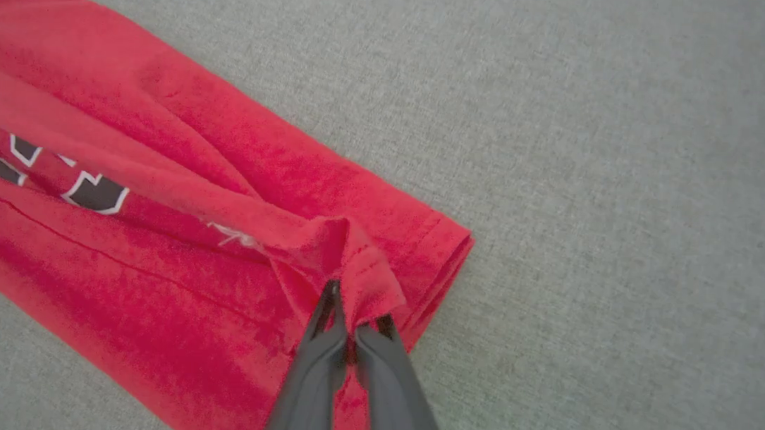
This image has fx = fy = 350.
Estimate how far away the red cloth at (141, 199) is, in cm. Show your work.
Real span ≈ 13.9 cm
Endpoints: (57, 335), (217, 77)
Span in the image = sqrt((217 - 57)^2 + (335 - 77)^2) = 304 px
Distance = focal length * real span / span in the image = 350 * 13.9 / 304 = 16.0 cm
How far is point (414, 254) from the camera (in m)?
0.138
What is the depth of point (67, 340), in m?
0.150
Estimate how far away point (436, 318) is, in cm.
14.2
